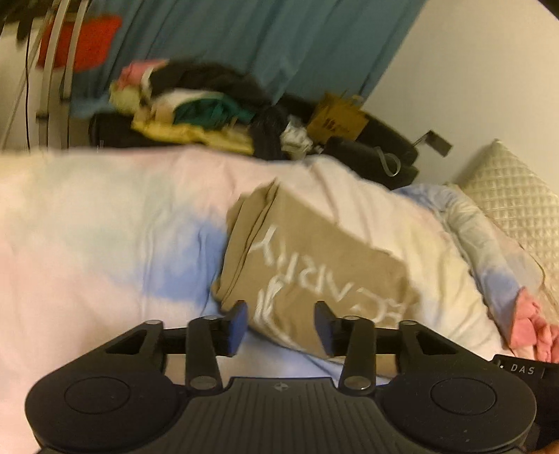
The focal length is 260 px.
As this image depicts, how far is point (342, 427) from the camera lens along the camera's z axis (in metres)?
0.04

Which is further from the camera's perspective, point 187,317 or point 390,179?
point 390,179

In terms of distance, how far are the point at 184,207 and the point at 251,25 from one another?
1.26 metres

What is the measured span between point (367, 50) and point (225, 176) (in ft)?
5.46

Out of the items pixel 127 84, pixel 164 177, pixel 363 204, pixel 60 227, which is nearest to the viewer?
pixel 60 227

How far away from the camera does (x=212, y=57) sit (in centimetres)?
107.7

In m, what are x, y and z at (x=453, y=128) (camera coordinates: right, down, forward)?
(0.969, -0.568, 1.142)

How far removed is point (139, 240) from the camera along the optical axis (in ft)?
0.69

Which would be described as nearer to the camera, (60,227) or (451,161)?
(60,227)

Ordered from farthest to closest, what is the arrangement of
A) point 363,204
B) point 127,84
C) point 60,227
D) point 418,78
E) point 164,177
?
point 418,78 > point 127,84 > point 363,204 > point 164,177 > point 60,227

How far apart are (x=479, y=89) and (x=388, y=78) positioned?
0.67m

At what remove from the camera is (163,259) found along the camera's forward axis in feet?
0.69

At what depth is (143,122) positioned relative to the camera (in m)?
0.74

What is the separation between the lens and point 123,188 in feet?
0.81

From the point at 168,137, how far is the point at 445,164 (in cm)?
135.7

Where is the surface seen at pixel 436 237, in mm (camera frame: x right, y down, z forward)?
(377, 20, 544)

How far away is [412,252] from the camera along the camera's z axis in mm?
417

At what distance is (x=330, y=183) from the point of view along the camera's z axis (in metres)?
0.44

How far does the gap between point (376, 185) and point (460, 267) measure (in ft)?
0.93

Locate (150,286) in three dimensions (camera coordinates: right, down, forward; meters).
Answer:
(-0.104, 0.047, 0.187)

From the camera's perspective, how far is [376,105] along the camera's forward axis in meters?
1.59

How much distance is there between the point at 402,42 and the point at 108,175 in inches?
77.44
